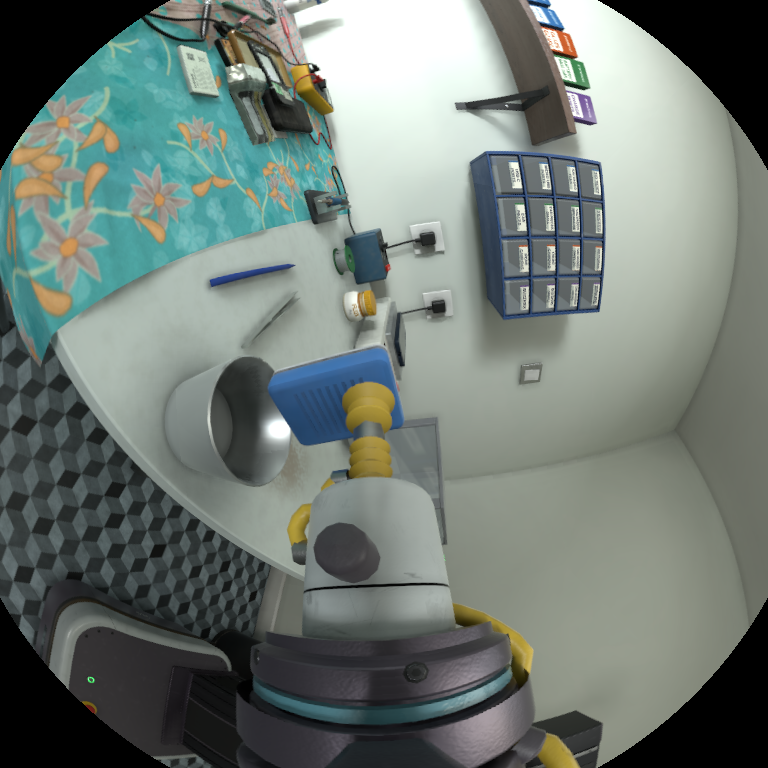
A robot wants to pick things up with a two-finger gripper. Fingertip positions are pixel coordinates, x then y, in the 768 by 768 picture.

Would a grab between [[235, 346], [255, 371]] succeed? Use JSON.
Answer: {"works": false, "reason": "off_balance"}

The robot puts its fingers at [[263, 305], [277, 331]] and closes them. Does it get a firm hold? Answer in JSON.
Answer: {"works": true}

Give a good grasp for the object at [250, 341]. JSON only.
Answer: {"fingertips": [[265, 303], [277, 330]]}

